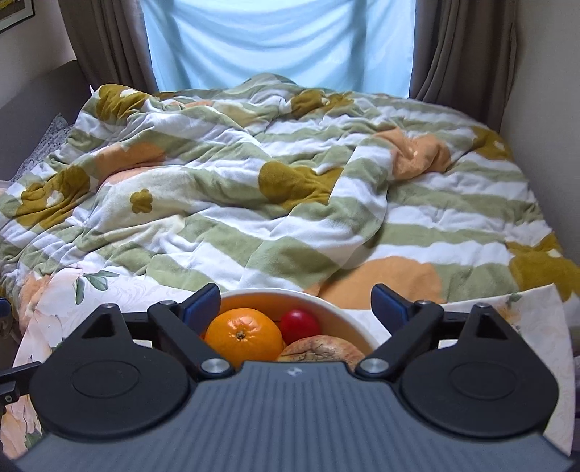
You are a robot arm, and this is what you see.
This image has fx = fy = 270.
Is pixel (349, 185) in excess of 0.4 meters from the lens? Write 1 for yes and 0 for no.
1
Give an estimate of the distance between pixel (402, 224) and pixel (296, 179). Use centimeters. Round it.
24
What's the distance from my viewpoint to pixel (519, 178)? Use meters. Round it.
0.56
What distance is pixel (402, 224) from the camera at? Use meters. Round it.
0.54
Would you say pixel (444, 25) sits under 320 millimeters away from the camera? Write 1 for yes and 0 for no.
0
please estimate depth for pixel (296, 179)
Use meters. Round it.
0.57
